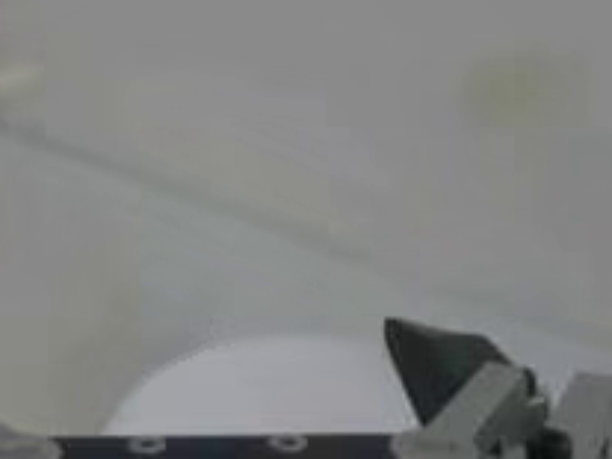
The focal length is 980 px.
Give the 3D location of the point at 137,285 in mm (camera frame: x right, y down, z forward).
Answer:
(-95, 31, 542)

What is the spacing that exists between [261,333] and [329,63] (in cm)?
21.3

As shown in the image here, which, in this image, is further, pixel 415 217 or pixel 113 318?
pixel 415 217

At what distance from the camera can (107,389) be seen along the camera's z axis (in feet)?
1.44

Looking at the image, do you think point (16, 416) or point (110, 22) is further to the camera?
point (110, 22)

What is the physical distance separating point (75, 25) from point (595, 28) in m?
0.35

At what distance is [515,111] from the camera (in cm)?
65.7

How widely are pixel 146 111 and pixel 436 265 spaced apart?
0.23 meters

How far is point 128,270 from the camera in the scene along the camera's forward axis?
0.55m

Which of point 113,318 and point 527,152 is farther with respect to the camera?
point 527,152

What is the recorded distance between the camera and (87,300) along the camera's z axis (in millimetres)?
508

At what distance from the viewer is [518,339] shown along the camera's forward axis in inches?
26.03

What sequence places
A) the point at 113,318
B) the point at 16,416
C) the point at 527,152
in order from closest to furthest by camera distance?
the point at 16,416
the point at 113,318
the point at 527,152

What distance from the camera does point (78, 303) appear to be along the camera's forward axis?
0.50m

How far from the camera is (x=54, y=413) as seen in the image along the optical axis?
407 millimetres

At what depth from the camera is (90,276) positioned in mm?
530

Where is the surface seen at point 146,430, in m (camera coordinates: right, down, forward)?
(-0.065, 0.080, 0.394)

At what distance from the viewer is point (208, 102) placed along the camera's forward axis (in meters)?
0.68

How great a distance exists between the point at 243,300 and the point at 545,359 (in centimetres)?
20.0

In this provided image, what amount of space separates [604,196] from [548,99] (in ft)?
0.24

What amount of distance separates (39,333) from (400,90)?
310 millimetres

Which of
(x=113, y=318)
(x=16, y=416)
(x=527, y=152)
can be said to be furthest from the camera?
(x=527, y=152)

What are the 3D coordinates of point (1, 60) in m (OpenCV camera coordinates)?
(-0.123, -0.068, 0.378)
